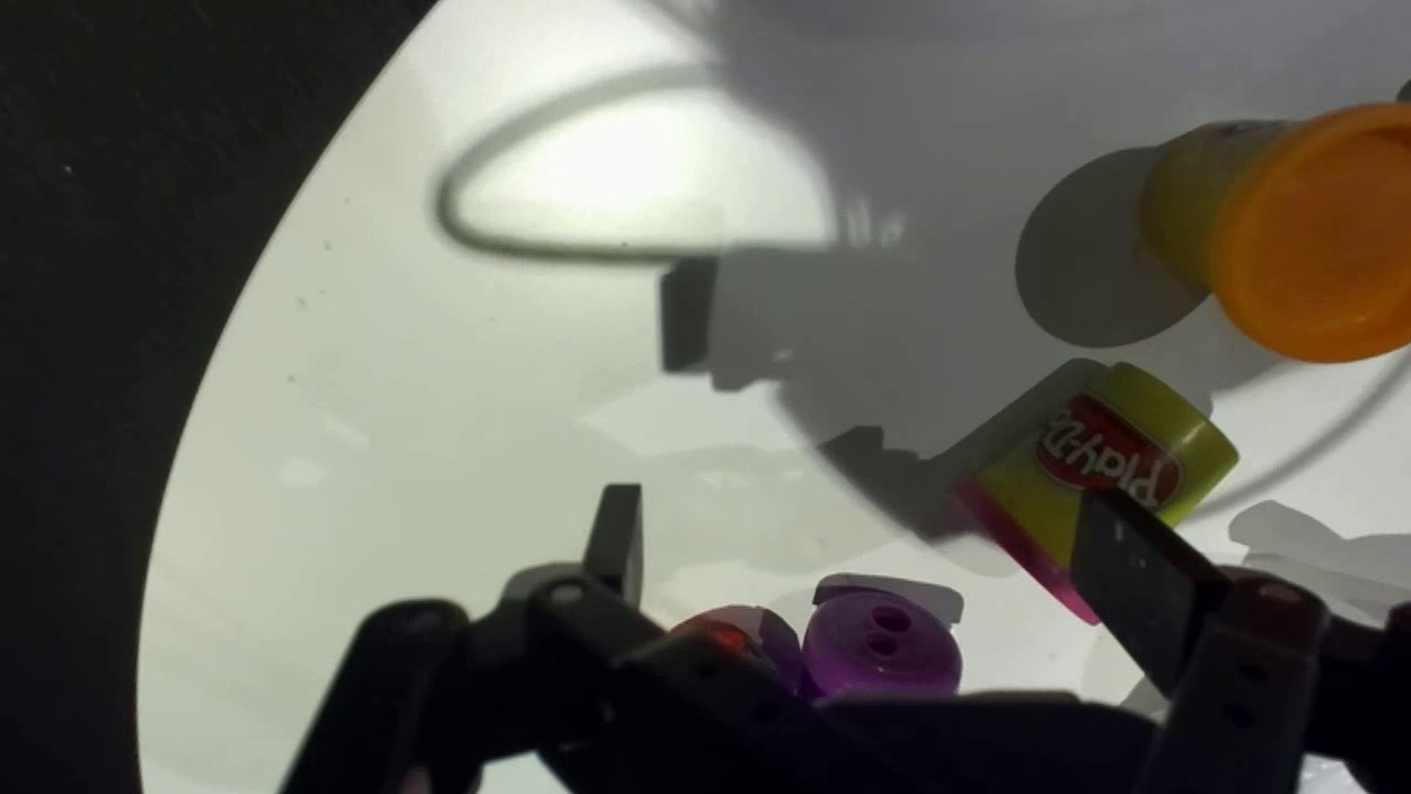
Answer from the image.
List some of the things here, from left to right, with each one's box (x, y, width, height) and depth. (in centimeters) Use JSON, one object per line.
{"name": "purple button", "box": [803, 592, 158, 105], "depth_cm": 22.8}
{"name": "yellow Play-Doh container", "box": [954, 363, 284, 260], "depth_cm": 19.9}
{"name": "yellow Play-Doh container", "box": [1140, 104, 271, 258], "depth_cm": 15.8}

